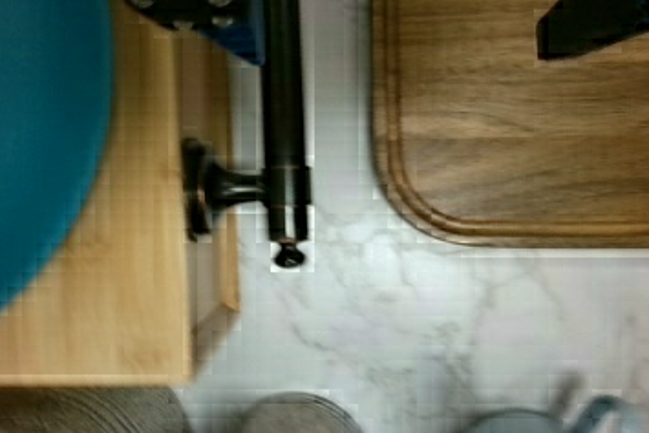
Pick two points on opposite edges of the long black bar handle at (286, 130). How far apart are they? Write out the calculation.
Real size ≈ 1.9 cm
Edge pixels: (264, 130), (305, 130)
Size in the image = 305 - 264 = 41 px
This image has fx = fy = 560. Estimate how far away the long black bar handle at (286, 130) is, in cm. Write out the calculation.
Distance = focal length · real size / size in the image = 560 · 1.9 / 41 = 26.0 cm
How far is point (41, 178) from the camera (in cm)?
22.9
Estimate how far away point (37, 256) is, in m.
0.220
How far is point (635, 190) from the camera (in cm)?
32.6
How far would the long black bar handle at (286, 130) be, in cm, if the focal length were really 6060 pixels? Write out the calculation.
Distance = focal length · real size / size in the image = 6060 · 1.9 / 41 = 280.8 cm
